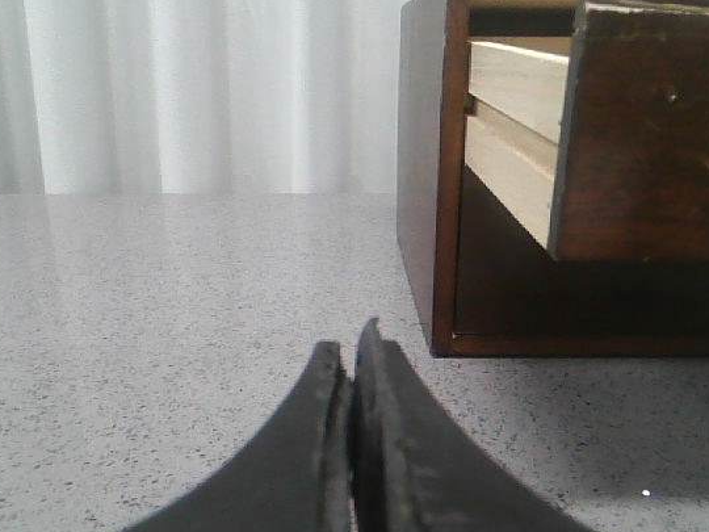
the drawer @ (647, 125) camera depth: 189 mm
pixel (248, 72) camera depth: 735 mm
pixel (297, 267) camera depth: 526 mm
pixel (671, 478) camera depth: 274 mm
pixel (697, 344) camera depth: 371 mm
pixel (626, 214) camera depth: 199 mm
